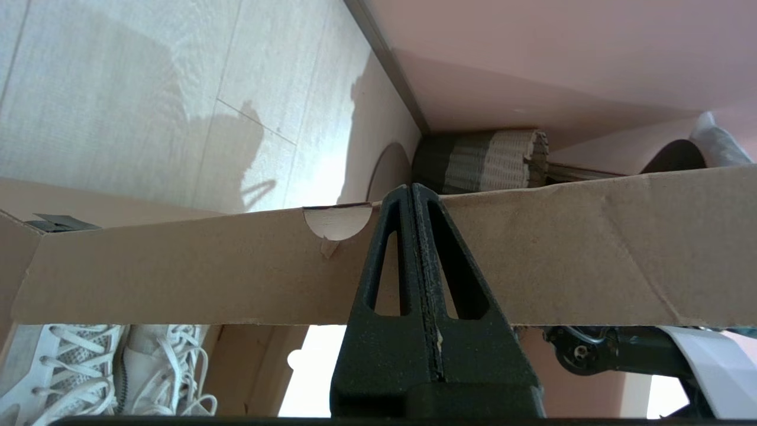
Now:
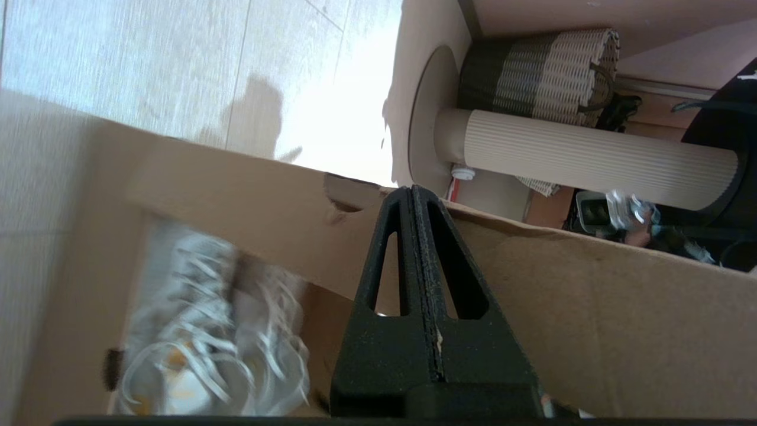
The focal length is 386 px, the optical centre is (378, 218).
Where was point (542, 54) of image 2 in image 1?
[482, 149]
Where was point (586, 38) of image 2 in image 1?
[518, 137]
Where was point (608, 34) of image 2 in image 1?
[535, 134]
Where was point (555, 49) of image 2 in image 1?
[493, 146]
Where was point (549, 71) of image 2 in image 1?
[490, 164]
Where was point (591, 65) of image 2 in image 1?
[524, 160]
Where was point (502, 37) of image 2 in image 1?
[447, 133]
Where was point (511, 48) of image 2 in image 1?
[456, 144]
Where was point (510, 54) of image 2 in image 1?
[454, 149]
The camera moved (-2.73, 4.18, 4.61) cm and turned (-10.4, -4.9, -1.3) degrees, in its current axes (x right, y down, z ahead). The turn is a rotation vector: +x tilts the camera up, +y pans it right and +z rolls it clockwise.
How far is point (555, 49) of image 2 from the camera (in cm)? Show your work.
In image 1: (493, 146)
Lens distortion: small
Without the rotation = (493, 146) rotated by (10.4, 4.9, 1.3) degrees = (540, 70)
Disparity in y = 70 − 49 = 21 px
Pixels from centre = 70 − 218 = -148 px
Depth = (focal length × move down − pixels from centre × move ahead) ÷ disparity = (386 × 4.18 − (-148) × 4.61) ÷ 21 = (1613.48 − (-682.28)) ÷ 21 = 2295.76 ÷ 21 = 109.3 cm
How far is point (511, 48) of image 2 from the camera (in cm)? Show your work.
In image 1: (456, 144)
Lens distortion: small
Without the rotation = (456, 144) rotated by (10.4, 4.9, 1.3) degrees = (499, 68)
Disparity in y = 68 − 48 = 20 px
Pixels from centre = 68 − 218 = -150 px
Depth = (focal length × move down − pixels from centre × move ahead) ÷ disparity = (386 × 4.18 − (-150) × 4.61) ÷ 20 = (1613.48 − (-691.5)) ÷ 20 = 2304.98 ÷ 20 = 115.2 cm
